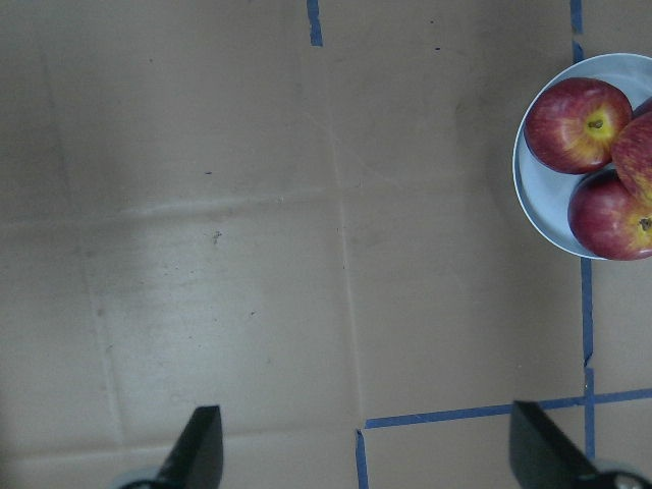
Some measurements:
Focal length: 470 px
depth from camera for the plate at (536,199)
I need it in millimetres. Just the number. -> 442
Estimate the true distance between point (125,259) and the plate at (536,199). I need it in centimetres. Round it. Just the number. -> 40
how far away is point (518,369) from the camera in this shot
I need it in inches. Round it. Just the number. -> 19
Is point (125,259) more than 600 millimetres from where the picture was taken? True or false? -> False.
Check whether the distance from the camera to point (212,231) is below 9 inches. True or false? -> False.
